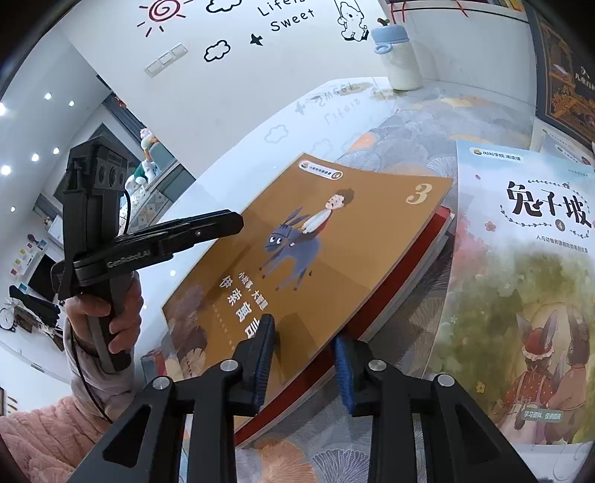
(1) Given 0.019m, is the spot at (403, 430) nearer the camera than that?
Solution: No.
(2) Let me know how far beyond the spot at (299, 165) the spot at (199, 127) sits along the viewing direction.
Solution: 0.847m.
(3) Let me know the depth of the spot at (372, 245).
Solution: 0.119m.
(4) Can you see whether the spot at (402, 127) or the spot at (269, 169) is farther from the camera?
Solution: The spot at (269, 169).
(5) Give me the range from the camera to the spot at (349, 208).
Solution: 0.145m.
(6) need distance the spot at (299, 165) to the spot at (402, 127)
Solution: 0.140m.
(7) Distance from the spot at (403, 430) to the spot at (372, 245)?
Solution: 0.093m.
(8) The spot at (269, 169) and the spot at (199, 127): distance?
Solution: 1.133m.
